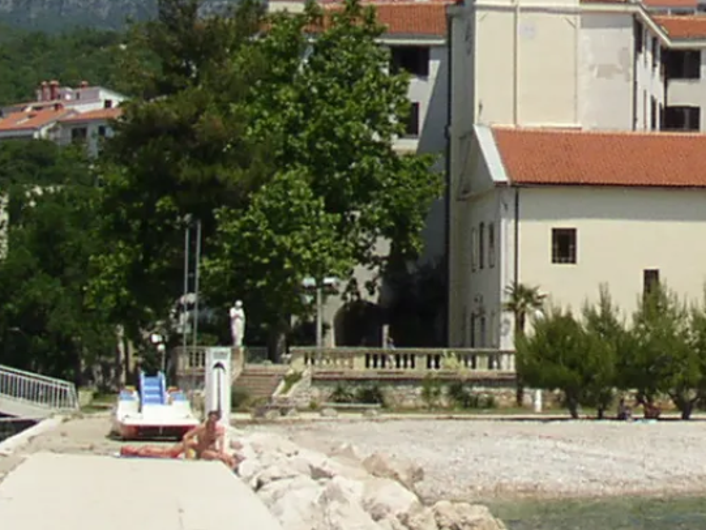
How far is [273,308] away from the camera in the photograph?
173 feet

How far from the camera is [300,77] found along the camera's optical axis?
55613 mm

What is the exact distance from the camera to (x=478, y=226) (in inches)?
2256

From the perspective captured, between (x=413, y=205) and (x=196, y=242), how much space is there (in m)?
5.07

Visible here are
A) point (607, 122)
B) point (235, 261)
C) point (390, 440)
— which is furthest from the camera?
point (607, 122)

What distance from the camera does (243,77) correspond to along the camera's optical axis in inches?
2155

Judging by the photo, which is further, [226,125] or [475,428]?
[226,125]

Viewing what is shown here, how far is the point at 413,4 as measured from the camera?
2675 inches

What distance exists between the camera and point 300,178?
5247 centimetres

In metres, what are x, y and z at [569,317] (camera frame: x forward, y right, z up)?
(48.53, 4.14, -1.02)

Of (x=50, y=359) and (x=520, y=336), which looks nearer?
(x=520, y=336)

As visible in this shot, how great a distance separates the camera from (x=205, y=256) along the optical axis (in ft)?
176

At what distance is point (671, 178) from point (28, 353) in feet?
65.6

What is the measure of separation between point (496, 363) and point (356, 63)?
8276 mm

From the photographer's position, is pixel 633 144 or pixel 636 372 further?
pixel 633 144

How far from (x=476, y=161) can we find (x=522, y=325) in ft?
21.4

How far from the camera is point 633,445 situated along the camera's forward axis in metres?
43.2

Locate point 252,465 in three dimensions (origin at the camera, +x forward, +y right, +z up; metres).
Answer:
(33.94, -1.31, -2.64)

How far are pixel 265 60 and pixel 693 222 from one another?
10000 mm

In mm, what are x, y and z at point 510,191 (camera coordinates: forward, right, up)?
(53730, 3334, 1559)

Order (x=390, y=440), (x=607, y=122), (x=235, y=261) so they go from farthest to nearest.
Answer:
(x=607, y=122), (x=235, y=261), (x=390, y=440)

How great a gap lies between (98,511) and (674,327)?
23413 millimetres

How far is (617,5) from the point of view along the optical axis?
61.8 metres
